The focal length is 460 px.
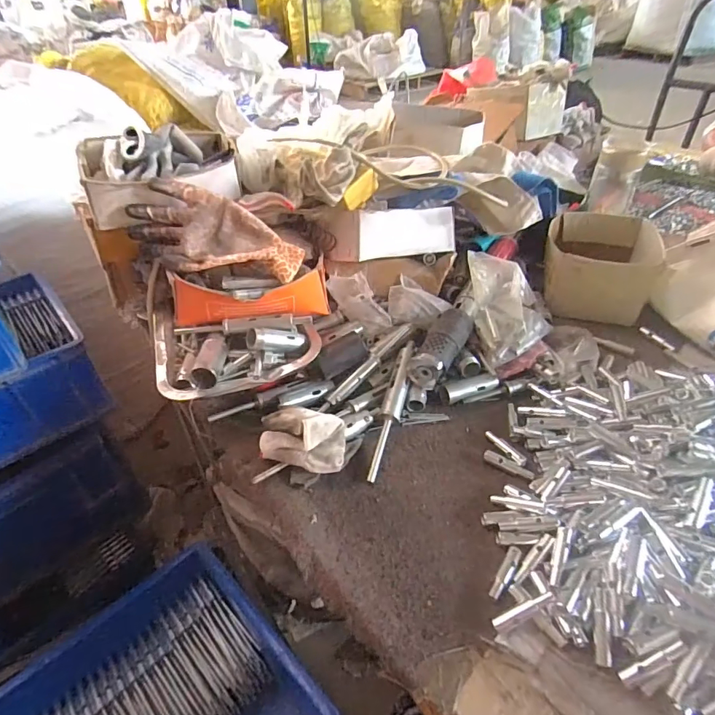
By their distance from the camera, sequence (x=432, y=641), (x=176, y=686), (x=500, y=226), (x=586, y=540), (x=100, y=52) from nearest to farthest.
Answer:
(x=432, y=641) → (x=586, y=540) → (x=176, y=686) → (x=500, y=226) → (x=100, y=52)

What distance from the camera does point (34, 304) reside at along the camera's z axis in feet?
2.644

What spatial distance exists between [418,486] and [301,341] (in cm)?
20.8

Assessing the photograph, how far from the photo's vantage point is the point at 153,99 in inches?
86.51

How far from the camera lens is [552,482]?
0.438m

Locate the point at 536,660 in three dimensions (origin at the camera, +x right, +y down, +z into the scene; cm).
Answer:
(13.1, 22.2, 33.6)

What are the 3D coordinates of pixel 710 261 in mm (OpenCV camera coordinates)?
(434, -118, 563)

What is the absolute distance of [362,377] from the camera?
21.21 inches

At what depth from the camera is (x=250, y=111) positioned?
2149 mm

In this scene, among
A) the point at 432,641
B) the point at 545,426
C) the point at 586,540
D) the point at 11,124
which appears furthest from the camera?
the point at 11,124

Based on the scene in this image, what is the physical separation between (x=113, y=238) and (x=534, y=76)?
33.47 inches

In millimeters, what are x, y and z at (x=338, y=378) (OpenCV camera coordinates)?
(-24, 25, 563)

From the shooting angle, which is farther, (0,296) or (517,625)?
(0,296)

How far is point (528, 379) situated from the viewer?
1.805 feet

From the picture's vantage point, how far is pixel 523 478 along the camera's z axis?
1.501ft

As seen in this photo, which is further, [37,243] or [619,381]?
[37,243]

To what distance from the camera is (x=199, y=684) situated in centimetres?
56.5

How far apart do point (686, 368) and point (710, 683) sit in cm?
37.2

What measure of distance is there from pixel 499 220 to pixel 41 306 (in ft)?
2.582

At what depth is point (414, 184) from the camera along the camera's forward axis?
0.584 meters

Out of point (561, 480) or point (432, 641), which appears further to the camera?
point (561, 480)

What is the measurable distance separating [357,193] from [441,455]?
0.342 metres
